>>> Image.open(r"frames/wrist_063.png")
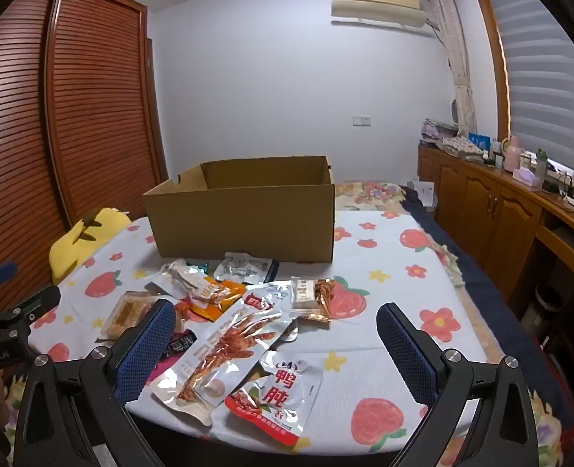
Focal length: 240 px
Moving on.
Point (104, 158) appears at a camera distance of 3 feet.
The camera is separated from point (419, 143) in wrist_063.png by 6 feet.
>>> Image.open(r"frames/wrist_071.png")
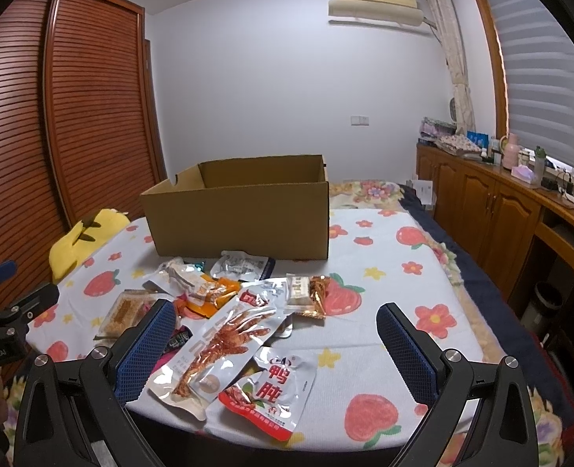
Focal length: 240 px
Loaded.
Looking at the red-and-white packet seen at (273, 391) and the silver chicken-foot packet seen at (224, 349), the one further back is the silver chicken-foot packet.
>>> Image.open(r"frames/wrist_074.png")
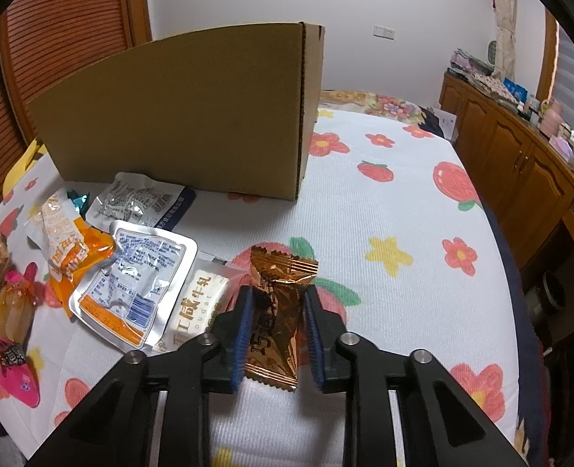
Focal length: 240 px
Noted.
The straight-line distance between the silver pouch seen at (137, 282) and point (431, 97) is 8 feet.
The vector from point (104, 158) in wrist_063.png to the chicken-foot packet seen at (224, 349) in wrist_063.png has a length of 4 feet.
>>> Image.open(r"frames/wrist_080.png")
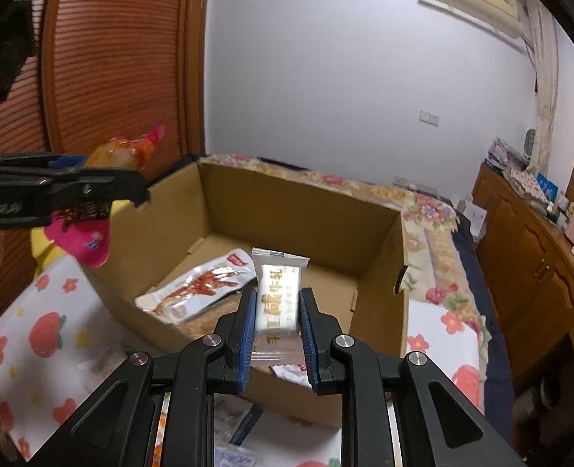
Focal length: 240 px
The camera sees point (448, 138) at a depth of 5 feet.
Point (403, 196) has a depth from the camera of 4 feet.
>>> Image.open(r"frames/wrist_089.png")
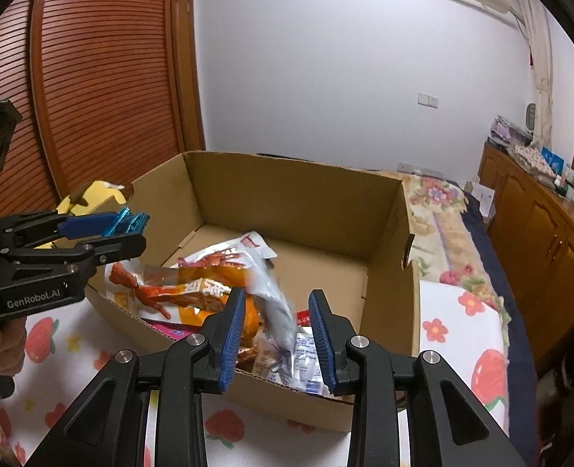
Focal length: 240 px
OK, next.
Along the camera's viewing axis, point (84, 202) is 2 feet out.
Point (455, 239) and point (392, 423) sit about 3 feet from each other.
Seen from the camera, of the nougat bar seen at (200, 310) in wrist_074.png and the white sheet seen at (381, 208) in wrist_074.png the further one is the white sheet.
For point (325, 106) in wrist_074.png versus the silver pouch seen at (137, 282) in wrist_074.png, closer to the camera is the silver pouch seen at (137, 282) in wrist_074.png.
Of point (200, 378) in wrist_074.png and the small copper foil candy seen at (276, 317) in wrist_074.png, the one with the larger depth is the small copper foil candy seen at (276, 317) in wrist_074.png.
